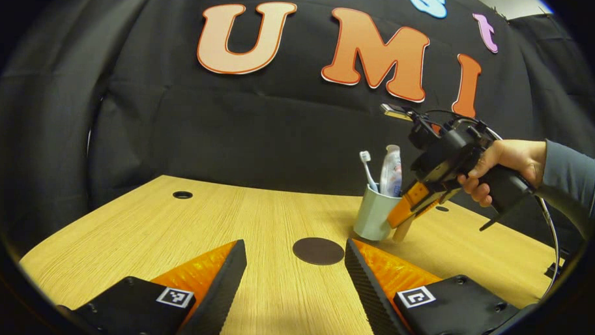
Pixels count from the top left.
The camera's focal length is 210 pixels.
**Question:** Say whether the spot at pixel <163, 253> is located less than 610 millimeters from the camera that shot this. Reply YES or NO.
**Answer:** YES.

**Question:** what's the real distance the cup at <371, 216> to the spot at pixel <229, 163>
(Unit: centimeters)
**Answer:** Close to 46 centimeters.

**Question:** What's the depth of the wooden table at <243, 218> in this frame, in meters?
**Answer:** 0.45 meters from the camera.

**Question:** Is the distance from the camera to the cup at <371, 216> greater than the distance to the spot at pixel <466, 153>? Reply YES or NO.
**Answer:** YES.

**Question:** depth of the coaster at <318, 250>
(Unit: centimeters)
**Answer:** Close to 36 centimeters.

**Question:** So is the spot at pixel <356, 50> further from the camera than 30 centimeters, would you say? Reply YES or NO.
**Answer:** YES.

